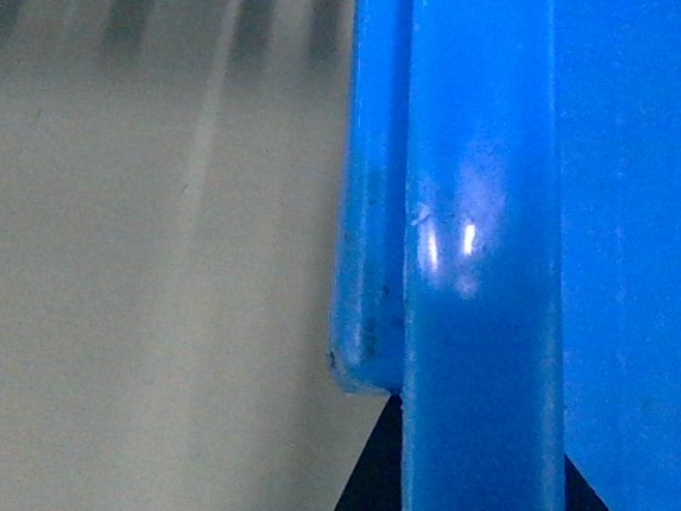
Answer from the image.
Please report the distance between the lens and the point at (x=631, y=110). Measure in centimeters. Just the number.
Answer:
22.8
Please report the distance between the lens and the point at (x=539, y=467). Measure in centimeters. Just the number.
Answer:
6.6
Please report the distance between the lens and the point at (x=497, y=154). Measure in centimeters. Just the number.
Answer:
6.7
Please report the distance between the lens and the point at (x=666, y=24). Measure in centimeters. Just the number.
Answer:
23.3
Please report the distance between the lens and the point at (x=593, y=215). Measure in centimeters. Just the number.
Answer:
21.3
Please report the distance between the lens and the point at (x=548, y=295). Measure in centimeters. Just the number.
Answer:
6.5
